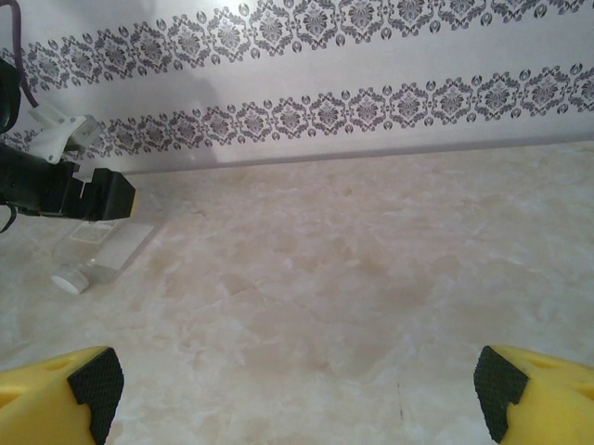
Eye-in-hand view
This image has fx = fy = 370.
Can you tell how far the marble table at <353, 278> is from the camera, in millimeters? about 420 millimeters
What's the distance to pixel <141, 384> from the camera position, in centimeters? about 37.5 centimeters
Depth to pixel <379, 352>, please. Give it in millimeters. about 353 millimeters
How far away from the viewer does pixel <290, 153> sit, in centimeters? about 61.5 centimeters
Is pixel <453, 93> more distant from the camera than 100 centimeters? no
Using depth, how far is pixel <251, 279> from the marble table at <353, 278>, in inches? about 4.9 inches
